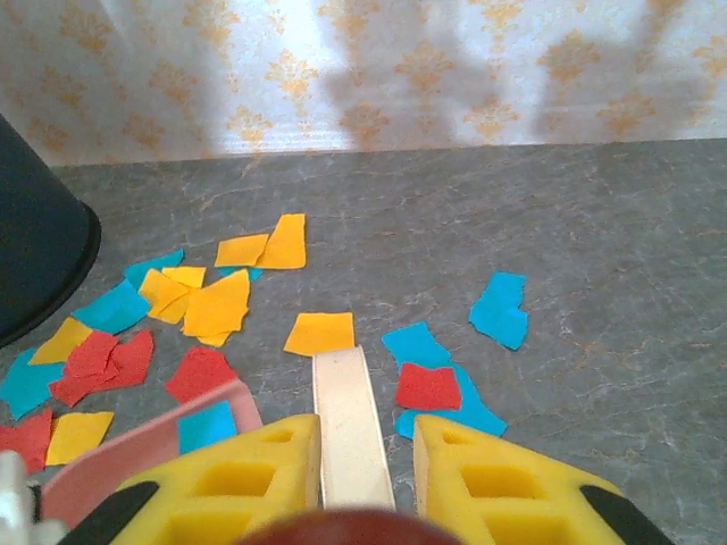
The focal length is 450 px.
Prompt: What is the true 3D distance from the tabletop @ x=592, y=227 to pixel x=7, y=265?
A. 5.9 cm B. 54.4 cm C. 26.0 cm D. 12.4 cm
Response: B

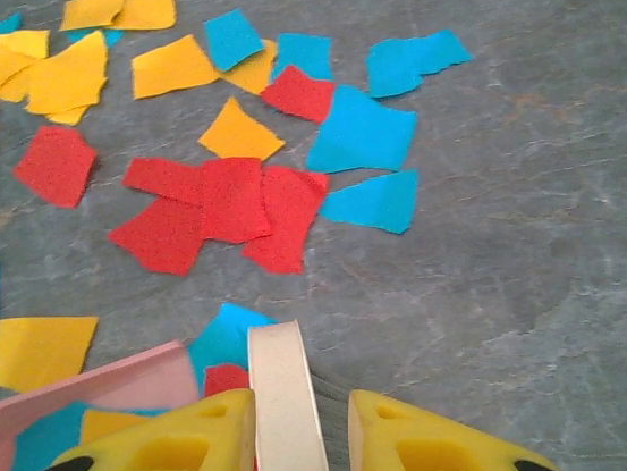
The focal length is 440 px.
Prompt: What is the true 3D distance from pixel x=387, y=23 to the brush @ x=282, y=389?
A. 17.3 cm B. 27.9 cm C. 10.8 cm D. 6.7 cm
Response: B

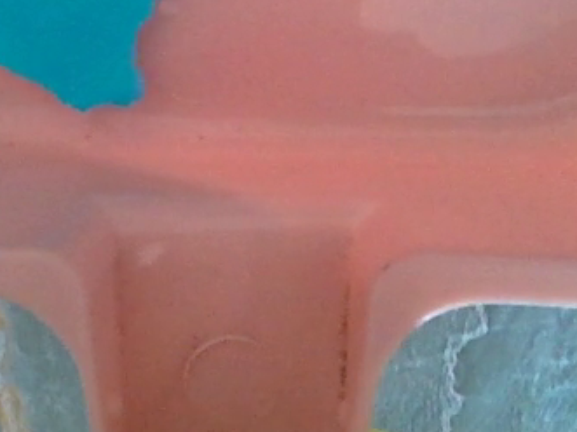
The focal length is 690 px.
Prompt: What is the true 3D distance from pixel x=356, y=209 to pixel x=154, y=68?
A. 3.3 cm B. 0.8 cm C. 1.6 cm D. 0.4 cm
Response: A

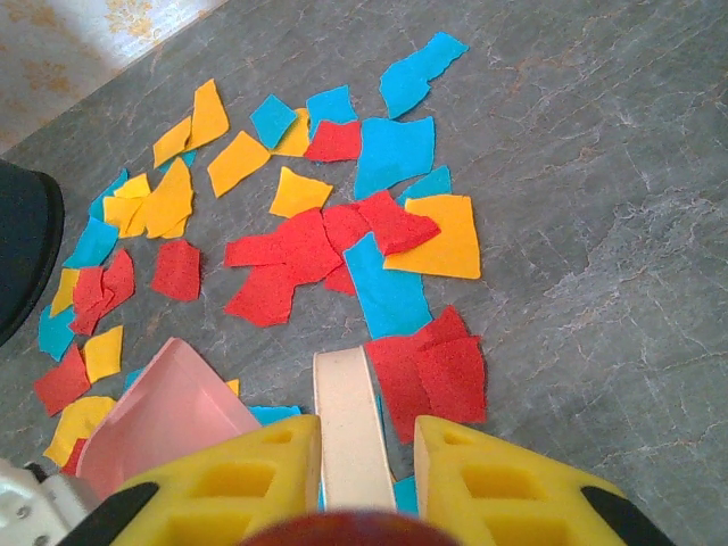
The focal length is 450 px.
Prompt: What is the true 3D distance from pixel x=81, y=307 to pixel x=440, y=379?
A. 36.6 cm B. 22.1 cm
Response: A

